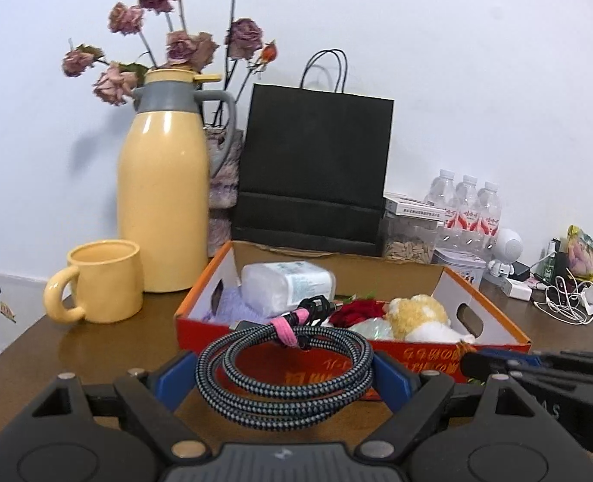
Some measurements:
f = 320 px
I'd like the distance from the camera to the point at [418, 255]. Use cm.
Answer:
57.4 cm
How far would I have to move to get from the lilac cloth @ [230, 307] to the pink strap @ [288, 331] in a straight line? Use cm.
Answer:
17.9 cm
Length of the straight line joining the white packet @ [288, 280] and the black paper bag @ [313, 166]? Use cm.
Answer:
29.6 cm
Checking: how far is the brown wooden table @ [102, 352] from my camera right now? Use cm.
Answer:
26.8 cm
How far are the point at [33, 205] and the brown wooden table @ [102, 352] from each other? Use cm.
Answer:
68.4 cm
The point at [480, 91] — depth? Use cm.
Answer:
60.5 cm
Is the tall yellow thermos jug @ [163, 201] more than 23 cm from where the picture was taken? True or false?
Answer:
true
